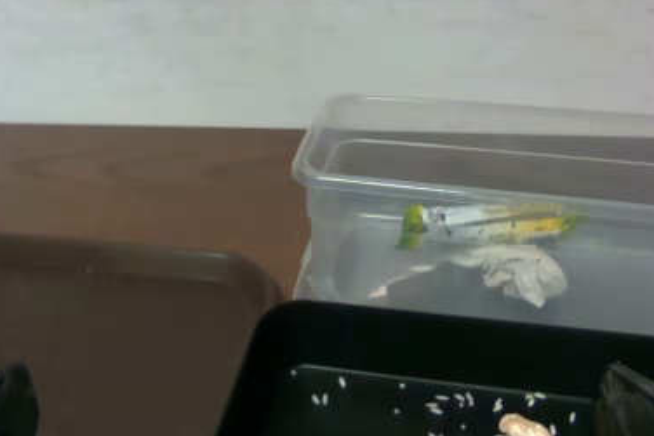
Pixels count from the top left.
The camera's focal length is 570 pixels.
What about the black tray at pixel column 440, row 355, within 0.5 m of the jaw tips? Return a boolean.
True
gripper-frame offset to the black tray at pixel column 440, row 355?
Right: 0.072 m, down: 0.129 m and forward: 0.174 m
